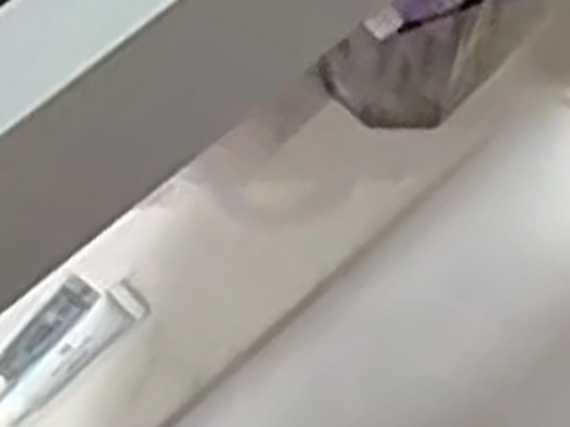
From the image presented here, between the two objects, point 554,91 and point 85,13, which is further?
point 554,91

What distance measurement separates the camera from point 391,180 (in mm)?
613

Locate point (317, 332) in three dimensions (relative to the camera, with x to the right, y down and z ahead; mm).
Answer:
(15, 54, 643)

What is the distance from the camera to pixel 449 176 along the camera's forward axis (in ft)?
2.030

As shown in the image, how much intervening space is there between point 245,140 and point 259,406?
12.2cm

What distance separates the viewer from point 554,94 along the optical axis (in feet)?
2.056

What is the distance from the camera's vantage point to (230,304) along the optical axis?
23.61 inches

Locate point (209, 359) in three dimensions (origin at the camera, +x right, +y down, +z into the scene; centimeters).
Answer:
(-3.2, 6.1, 59.6)

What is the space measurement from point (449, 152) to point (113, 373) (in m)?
0.172

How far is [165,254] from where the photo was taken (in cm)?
60.6

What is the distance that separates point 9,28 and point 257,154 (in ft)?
1.379

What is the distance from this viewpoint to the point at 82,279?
0.604 m

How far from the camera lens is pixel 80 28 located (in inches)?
7.82

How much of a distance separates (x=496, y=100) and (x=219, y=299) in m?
0.150

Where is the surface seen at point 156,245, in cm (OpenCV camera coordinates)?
(-5.5, 1.3, 60.7)

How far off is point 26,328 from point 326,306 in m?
0.133

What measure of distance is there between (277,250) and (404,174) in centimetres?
6.4

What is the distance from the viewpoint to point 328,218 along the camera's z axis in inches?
24.14

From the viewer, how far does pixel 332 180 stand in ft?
2.024
